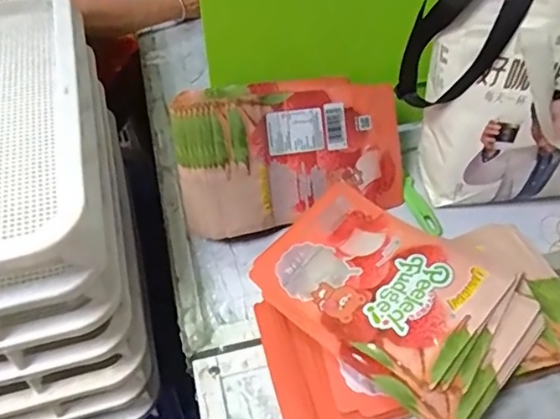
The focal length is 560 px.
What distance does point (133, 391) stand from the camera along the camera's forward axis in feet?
2.240

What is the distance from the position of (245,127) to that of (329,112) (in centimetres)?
10.8

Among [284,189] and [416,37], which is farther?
[284,189]

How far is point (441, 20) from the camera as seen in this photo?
571 millimetres

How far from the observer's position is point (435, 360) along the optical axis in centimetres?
50.3

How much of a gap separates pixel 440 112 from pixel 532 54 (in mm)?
122

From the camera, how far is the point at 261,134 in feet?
2.148

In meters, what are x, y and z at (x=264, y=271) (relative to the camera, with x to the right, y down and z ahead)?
(-0.017, 0.068, 0.613)

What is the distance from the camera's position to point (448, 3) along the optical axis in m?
0.554

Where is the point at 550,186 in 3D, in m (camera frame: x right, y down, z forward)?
(0.324, -0.028, 0.672)

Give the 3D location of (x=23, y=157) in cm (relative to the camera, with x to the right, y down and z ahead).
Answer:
(-25.6, -5.2, 56.0)

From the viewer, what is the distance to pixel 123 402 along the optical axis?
2.262 feet

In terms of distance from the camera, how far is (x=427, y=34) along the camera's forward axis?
592 mm

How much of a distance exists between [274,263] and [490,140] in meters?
0.280

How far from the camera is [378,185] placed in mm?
708

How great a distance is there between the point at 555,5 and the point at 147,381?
2.000ft

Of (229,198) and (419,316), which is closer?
(419,316)

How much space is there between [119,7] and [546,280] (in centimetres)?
75.0

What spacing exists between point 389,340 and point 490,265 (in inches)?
5.30

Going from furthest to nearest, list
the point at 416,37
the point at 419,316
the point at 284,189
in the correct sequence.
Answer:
the point at 284,189, the point at 416,37, the point at 419,316

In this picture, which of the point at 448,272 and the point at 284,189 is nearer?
the point at 448,272

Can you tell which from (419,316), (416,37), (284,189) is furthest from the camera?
(284,189)

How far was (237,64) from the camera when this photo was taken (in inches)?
27.23
